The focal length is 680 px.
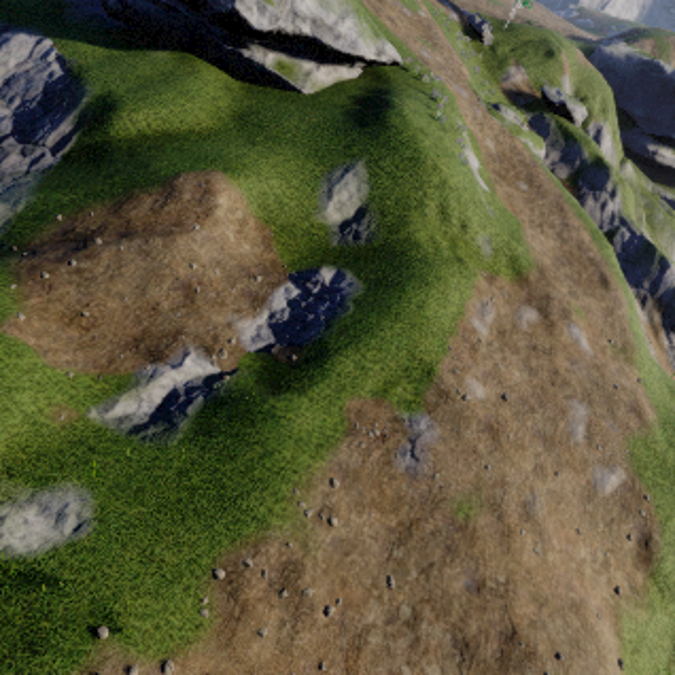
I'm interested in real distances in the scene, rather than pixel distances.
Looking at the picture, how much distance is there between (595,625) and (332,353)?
11.5 meters

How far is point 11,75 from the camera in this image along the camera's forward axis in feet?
103

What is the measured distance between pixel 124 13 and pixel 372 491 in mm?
28664

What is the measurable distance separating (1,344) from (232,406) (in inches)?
265

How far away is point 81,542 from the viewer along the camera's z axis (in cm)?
1737

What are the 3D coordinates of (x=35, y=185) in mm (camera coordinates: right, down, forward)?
(-11866, -6221, 27764)

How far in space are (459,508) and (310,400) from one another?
5.65m

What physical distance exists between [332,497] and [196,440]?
4.19 meters

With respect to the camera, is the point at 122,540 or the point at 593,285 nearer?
the point at 122,540

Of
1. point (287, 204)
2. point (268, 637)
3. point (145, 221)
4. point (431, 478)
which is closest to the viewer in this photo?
point (268, 637)

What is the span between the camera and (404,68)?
127 ft

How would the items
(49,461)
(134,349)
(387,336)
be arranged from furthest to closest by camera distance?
(387,336)
(134,349)
(49,461)

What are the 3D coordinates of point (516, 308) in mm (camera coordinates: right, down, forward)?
(8249, -1420, 30239)

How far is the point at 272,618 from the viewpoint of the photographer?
17.3 meters

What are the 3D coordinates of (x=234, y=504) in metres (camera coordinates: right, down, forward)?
(-2.58, 4.23, 18.97)

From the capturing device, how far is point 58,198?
27.2 meters

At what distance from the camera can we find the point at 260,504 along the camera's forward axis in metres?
19.1

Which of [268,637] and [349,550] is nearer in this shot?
[268,637]

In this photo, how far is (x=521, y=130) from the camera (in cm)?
4318

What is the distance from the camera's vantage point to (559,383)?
27.5 m

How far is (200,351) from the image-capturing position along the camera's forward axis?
23537 mm

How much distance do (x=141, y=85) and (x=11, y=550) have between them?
22024 millimetres
